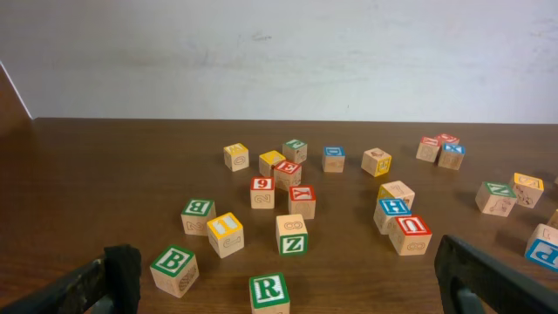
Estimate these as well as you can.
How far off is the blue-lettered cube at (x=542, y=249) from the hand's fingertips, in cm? I estimate 34.6 cm.
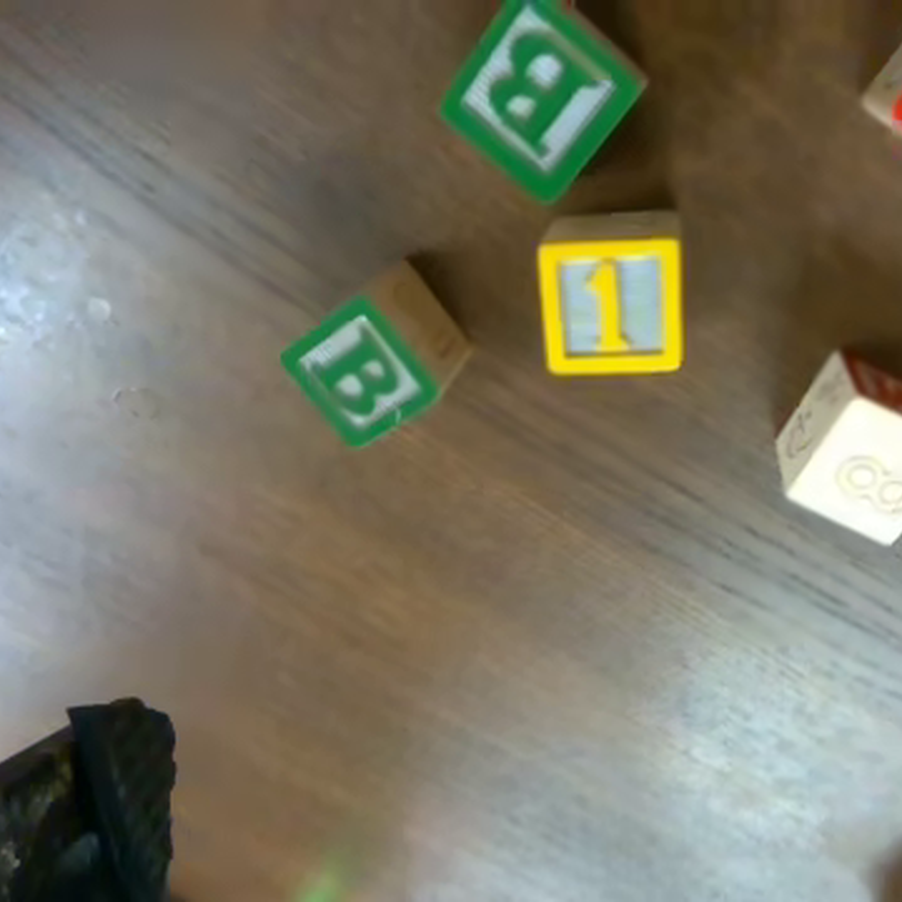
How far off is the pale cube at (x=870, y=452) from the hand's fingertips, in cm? I estimate 11.8 cm.
